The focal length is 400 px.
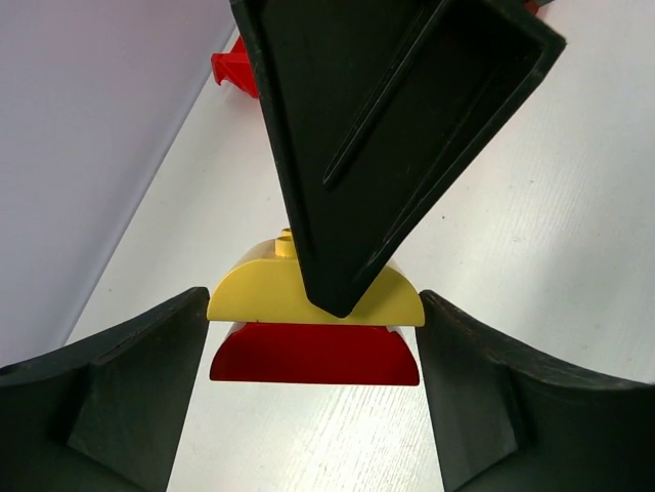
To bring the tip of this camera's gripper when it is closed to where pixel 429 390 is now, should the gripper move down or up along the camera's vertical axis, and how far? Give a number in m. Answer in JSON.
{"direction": "down", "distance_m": 0.027}

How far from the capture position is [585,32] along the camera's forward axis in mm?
359

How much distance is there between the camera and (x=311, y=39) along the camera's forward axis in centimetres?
8.3

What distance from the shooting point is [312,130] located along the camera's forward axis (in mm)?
90

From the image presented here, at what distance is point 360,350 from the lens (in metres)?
0.12

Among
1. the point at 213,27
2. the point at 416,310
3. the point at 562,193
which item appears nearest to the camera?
the point at 416,310

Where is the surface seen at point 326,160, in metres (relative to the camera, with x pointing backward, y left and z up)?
(-0.093, -0.001, 0.021)

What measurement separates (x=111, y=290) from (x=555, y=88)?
0.56m

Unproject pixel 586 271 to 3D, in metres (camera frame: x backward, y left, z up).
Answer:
(-0.297, -0.198, -0.014)

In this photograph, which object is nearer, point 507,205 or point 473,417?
point 473,417

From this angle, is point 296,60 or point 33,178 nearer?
point 296,60

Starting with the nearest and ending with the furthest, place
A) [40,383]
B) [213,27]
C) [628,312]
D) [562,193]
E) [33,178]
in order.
[40,383] < [628,312] < [562,193] < [33,178] < [213,27]

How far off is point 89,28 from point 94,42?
0.052 feet

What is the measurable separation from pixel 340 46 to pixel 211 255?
41.5 centimetres

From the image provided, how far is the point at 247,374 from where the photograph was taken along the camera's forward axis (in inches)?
4.71

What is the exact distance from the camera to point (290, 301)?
0.12 meters

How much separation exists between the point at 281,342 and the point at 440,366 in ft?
0.15

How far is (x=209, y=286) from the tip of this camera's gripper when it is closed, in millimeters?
333

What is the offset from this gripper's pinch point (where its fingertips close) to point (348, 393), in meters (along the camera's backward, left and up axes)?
(-0.197, -0.027, -0.105)

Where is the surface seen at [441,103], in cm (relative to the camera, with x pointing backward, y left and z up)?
(-8.7, -2.6, 3.3)

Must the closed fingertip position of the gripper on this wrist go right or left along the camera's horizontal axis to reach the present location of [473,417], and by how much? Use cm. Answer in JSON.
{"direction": "right", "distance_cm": 3.9}

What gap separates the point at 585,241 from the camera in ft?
1.00

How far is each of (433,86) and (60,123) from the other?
0.55 m

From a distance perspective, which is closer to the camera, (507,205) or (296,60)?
(296,60)

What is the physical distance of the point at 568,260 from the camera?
30.5 centimetres

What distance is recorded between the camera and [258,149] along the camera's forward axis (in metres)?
0.50

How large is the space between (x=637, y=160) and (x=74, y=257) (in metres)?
0.64
